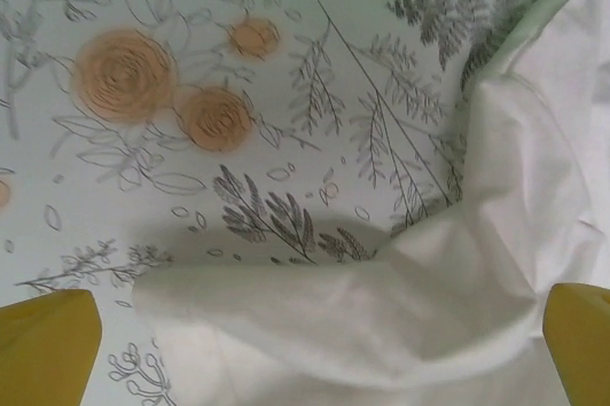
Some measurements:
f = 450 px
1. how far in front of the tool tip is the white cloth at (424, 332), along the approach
0.053m
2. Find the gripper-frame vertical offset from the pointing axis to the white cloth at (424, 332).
Down 0.067m
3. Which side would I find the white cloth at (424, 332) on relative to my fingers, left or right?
Right
